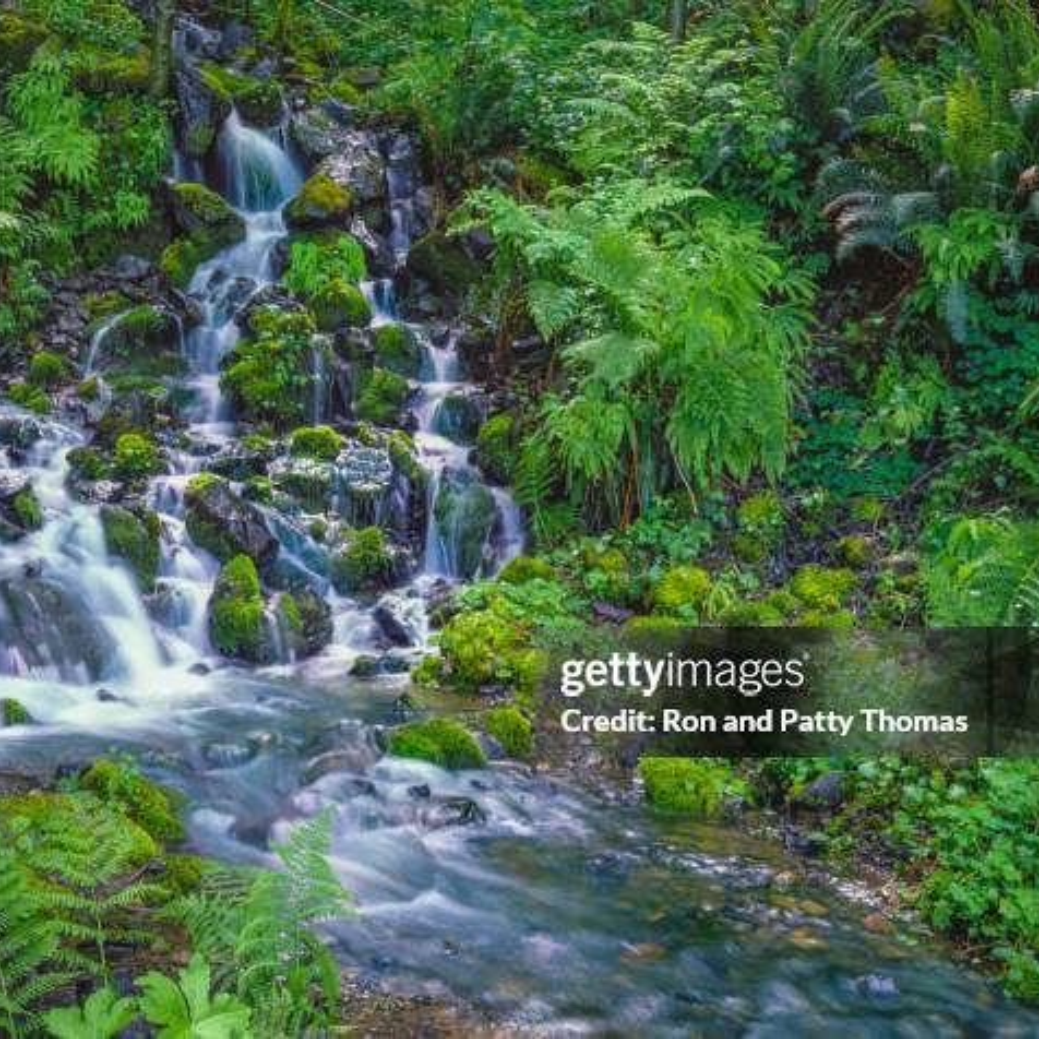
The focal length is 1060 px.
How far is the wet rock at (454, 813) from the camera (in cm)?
548.0
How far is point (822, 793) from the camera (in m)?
5.484
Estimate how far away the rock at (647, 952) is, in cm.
437.5
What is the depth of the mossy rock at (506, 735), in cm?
623.0
